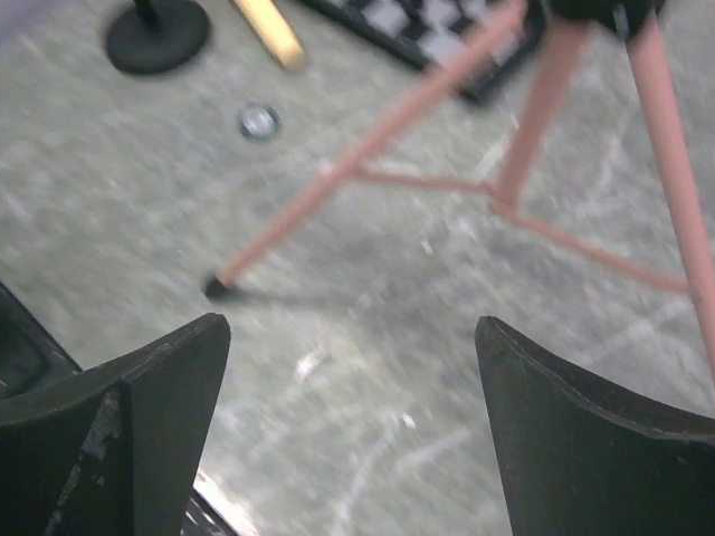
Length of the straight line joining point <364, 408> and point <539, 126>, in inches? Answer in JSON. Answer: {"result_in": 8.9}
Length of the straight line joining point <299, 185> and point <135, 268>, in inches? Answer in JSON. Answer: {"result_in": 6.2}
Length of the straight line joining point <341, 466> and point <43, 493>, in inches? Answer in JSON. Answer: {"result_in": 11.8}
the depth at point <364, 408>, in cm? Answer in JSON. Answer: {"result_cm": 35.9}
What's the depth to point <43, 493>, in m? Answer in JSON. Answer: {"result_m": 0.068}
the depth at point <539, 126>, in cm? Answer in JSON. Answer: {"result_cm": 27.9}
